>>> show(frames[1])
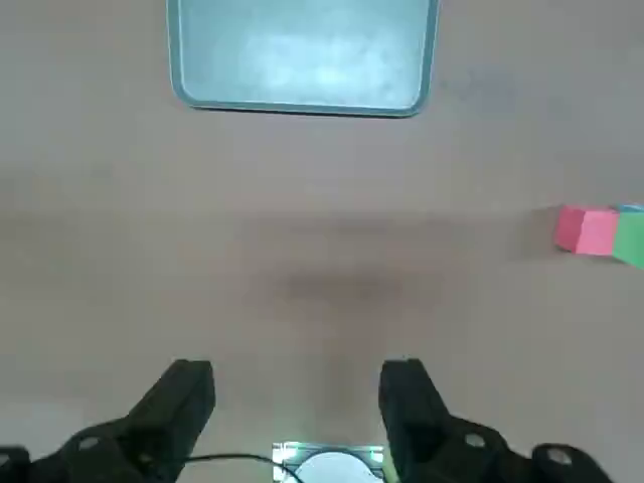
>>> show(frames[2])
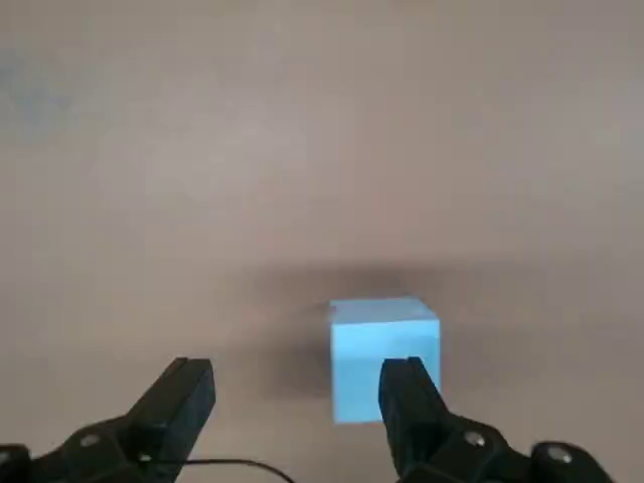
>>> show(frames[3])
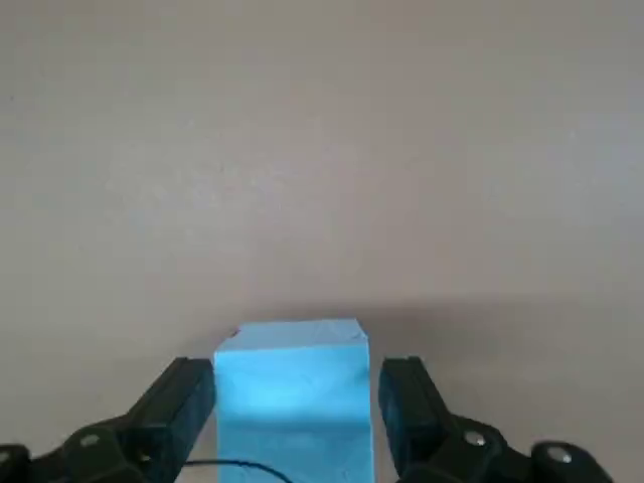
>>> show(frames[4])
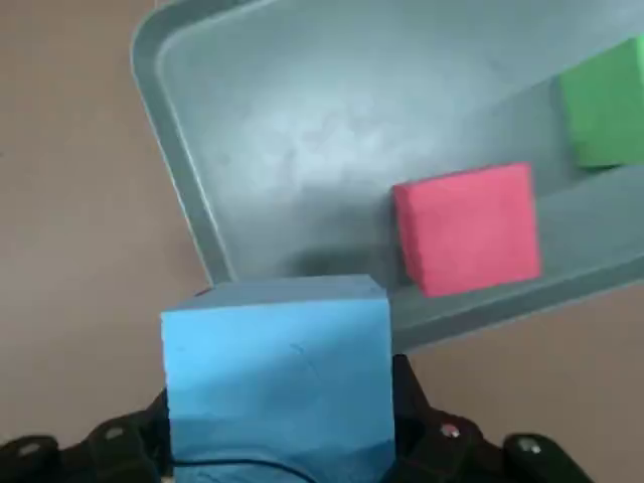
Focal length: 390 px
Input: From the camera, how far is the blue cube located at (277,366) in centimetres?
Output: Approx. 10.3 cm.
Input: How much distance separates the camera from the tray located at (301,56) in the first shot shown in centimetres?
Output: Approx. 52.2 cm.
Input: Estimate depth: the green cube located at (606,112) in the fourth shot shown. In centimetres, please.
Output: Approx. 20.9 cm.
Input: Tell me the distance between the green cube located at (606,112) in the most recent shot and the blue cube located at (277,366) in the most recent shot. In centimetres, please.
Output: Approx. 22.2 cm.
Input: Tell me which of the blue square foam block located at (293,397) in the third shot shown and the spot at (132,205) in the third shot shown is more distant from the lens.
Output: The spot at (132,205) in the third shot shown.
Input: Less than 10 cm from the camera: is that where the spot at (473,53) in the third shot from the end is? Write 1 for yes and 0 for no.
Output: 0
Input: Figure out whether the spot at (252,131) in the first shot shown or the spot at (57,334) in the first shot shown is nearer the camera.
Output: The spot at (252,131) in the first shot shown.
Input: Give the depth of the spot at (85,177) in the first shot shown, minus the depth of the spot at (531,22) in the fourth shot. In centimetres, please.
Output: 33.9 cm.
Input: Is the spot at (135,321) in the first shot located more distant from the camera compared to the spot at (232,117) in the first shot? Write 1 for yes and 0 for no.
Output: 1
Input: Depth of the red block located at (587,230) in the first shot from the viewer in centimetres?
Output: Approx. 51.6 cm.
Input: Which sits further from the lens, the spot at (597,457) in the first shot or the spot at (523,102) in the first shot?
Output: The spot at (597,457) in the first shot.
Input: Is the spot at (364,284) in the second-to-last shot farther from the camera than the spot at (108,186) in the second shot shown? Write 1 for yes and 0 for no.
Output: 0
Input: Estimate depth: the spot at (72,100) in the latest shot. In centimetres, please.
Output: Approx. 25.2 cm.
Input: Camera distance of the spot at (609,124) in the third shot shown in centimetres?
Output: Approx. 21.3 cm.
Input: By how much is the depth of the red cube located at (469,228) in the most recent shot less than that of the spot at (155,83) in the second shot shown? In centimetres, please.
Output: 6.8 cm.
